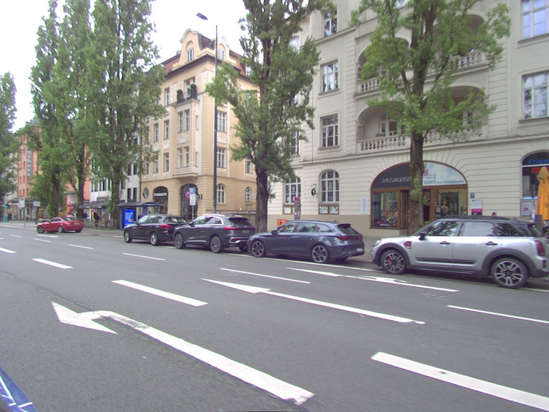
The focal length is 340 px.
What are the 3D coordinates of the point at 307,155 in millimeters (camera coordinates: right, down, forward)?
(2537, -3725, 25998)

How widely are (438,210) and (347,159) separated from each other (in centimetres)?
665

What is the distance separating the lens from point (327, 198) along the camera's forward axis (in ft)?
82.8

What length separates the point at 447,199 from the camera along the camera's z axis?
20791 millimetres

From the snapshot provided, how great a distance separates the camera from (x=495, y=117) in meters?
18.3

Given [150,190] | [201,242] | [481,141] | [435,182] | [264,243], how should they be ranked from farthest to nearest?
[150,190] > [435,182] > [481,141] > [201,242] > [264,243]

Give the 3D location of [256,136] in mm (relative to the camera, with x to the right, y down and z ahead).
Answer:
(-1004, -3619, 18440)

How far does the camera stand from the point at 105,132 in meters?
34.2

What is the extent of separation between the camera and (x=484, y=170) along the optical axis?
18614 mm

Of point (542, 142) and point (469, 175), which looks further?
point (469, 175)

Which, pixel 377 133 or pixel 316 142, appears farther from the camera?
pixel 316 142

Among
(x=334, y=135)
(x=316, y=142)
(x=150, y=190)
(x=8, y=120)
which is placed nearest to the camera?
(x=316, y=142)

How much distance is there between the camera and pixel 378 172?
2245cm

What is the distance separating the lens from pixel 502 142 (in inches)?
711

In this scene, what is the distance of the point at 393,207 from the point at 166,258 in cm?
1610

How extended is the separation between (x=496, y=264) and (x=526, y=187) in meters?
13.2

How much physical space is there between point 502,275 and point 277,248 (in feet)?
22.5

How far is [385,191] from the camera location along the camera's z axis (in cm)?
2218

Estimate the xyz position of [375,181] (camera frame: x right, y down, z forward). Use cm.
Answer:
(665, -158, 2256)

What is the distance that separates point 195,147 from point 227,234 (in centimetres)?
2485

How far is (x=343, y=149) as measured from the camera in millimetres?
24221

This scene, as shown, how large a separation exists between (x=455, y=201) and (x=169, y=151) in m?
31.6

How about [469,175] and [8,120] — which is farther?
[8,120]
